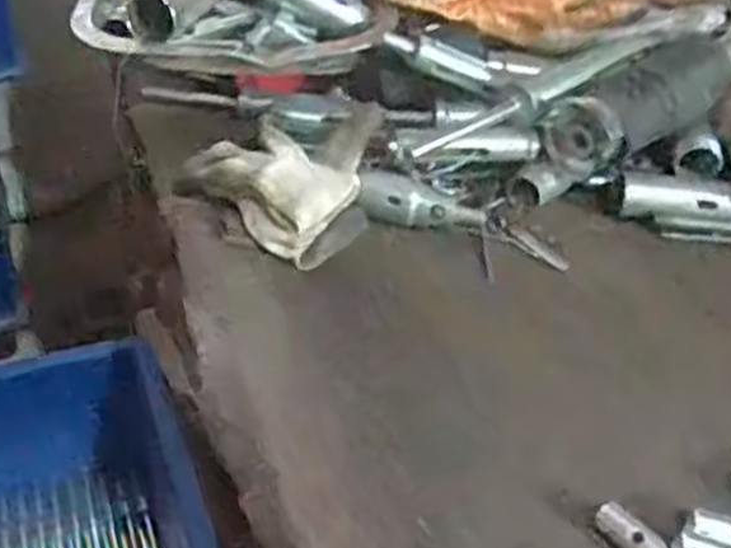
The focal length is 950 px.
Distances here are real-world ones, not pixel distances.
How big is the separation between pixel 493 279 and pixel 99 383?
1.028 feet

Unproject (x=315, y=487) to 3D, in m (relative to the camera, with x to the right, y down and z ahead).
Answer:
(-0.020, 0.084, 0.375)

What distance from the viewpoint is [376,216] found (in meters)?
0.49

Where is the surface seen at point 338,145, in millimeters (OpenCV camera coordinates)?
(-15, -66, 493)

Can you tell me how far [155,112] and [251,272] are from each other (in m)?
0.16

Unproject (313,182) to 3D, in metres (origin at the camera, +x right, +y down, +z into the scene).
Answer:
(-0.026, -0.045, 0.464)

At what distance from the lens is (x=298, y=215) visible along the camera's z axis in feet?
1.48

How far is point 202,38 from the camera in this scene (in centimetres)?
53.0

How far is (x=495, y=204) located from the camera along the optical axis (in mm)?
520

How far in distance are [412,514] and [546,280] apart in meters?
0.17

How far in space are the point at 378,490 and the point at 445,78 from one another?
0.25 m

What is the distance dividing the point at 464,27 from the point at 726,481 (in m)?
0.30

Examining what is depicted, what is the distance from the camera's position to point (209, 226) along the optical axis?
1.550 feet

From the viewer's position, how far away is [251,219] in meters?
0.46

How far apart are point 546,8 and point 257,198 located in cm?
22.3

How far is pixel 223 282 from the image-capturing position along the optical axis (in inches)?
17.62

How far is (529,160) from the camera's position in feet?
1.72

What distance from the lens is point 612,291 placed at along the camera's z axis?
49.5 centimetres
